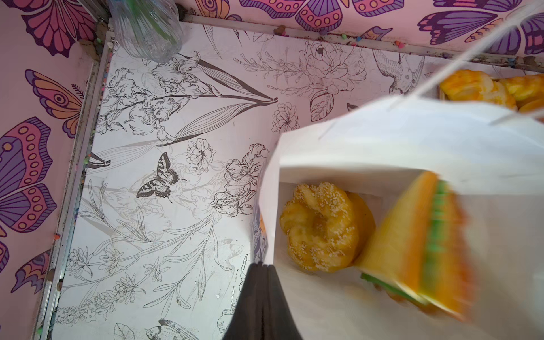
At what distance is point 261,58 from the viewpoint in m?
0.388

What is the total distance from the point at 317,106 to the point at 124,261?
0.444m

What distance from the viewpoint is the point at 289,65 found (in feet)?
1.273

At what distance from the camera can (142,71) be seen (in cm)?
37.5

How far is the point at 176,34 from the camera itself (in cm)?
35.7

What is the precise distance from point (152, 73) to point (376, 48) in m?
0.461

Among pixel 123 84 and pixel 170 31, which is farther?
pixel 123 84

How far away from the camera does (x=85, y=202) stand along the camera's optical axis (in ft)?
1.130

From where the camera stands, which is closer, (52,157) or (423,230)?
(423,230)

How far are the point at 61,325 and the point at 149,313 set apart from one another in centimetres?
14.6

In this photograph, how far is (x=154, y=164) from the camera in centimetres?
35.6

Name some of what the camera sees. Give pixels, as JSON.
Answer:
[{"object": "paper bag", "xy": [382, 141]}]

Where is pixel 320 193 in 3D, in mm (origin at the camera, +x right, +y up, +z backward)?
(65, -29, -225)

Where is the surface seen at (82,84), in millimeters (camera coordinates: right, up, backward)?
(-386, 162, -403)

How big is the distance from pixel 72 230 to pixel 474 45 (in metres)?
0.831

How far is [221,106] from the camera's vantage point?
37.3 centimetres

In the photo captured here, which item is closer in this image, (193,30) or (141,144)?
(141,144)

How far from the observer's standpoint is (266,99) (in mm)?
379
